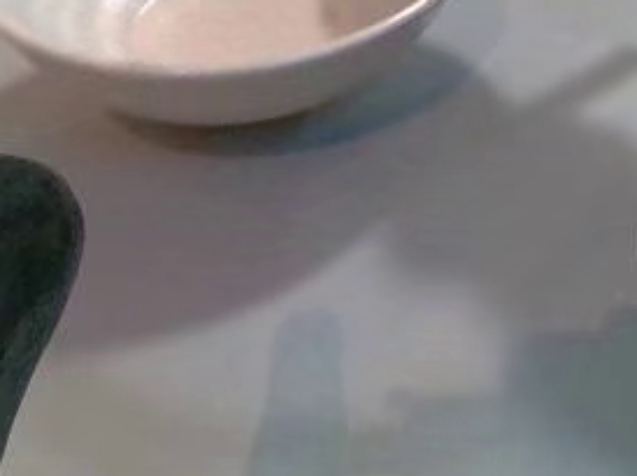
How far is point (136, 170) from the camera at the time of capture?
0.959 ft

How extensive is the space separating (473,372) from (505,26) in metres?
0.141

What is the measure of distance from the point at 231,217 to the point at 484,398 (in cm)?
9.2

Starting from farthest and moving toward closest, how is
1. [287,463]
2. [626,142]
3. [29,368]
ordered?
[626,142], [287,463], [29,368]

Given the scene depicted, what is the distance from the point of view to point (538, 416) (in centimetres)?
20.8

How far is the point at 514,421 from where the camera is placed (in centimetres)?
20.9

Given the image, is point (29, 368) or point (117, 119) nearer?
point (29, 368)

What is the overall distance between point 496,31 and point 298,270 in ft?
0.388

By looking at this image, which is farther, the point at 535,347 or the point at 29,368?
the point at 535,347

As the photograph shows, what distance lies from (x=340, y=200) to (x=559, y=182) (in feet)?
0.195

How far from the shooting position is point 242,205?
10.76 inches

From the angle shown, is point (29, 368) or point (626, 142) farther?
point (626, 142)

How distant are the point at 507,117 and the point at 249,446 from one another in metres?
0.127

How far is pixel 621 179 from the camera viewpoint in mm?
255

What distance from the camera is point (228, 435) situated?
21.9cm

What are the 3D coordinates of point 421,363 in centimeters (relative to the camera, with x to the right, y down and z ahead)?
(2.4, 2.8, 22.4)

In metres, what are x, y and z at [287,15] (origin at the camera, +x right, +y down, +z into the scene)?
(-0.011, -0.077, 0.322)

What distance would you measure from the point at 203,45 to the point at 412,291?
0.125m

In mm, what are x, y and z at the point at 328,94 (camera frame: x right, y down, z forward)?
(3, -40, 264)

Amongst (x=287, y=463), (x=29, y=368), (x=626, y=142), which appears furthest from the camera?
(x=626, y=142)

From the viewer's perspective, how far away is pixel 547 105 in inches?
11.11

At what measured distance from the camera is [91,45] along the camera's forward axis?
30.6cm

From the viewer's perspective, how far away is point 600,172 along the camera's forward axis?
0.259 m
